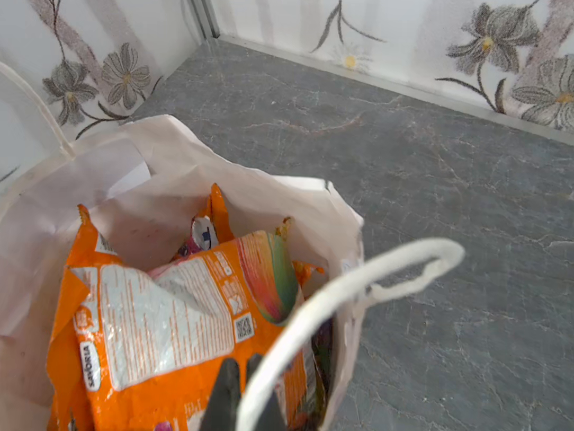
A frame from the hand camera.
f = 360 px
Prompt: From where this photo was taken, how far away is the point at <507, 132>?
Response: That's 49.2 cm.

Prompt: farther from camera: the point at <529, 217> than the point at <170, 332>? Write 1 for yes and 0 for no.
Response: 1

Prompt: Work out whether the point at <417, 427> or the point at <173, 97> is the more distant one.
Response: The point at <173, 97> is further away.

